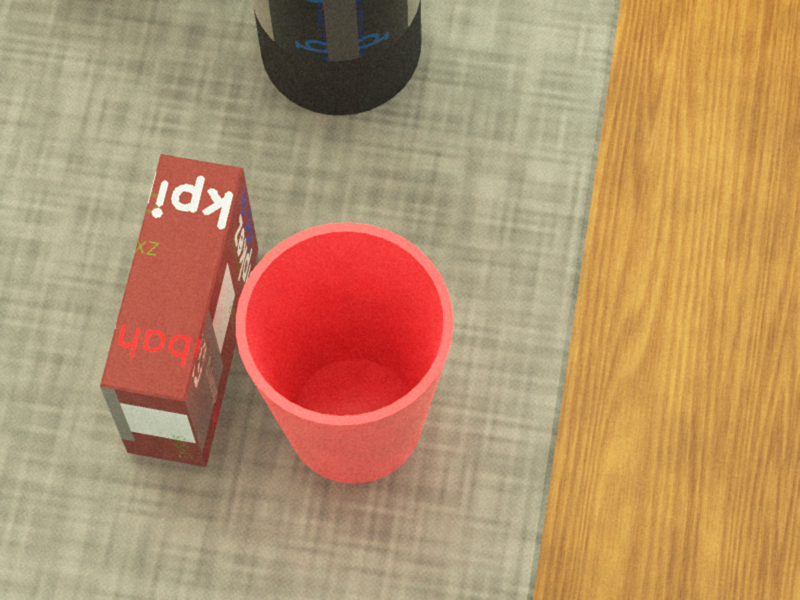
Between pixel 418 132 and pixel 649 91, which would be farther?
pixel 649 91

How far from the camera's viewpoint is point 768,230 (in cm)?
174.4

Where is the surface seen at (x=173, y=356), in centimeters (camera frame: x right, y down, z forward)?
(-7.2, 1.8, 70.3)

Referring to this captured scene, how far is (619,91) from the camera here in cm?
179.2

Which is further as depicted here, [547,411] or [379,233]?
[547,411]

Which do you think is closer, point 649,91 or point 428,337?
point 428,337

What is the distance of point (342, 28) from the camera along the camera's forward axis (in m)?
0.751

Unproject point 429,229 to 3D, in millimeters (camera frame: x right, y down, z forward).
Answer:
(11, -25, 794)

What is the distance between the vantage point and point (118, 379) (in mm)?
700

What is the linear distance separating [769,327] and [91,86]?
3.234ft

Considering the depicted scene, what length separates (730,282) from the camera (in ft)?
5.668

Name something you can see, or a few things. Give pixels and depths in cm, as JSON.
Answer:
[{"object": "box", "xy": [181, 311], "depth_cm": 70.9}]

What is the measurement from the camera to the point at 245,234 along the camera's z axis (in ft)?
2.482

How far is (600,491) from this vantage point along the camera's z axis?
5.464 feet

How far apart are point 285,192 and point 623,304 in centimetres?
94.8

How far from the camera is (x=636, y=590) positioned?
163.6 cm

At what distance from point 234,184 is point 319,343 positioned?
66mm

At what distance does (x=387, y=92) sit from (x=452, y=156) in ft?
0.110
